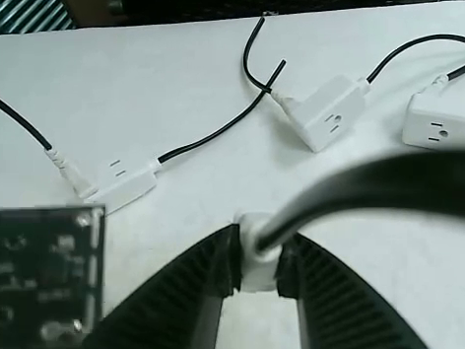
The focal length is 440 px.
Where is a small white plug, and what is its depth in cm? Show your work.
Position in the image: (320, 118)
Opposite edges: (292, 124), (355, 81)
Size in the image = √((355 − 292)² + (124 − 81)²) = 76 px
True size ≈ 4.9 cm
Depth = focal length × true size ÷ size in the image = 440 × 4.9 ÷ 76 = 28.4 cm
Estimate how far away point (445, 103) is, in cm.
27.3
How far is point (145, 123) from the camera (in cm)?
34.5
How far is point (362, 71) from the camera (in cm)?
35.1
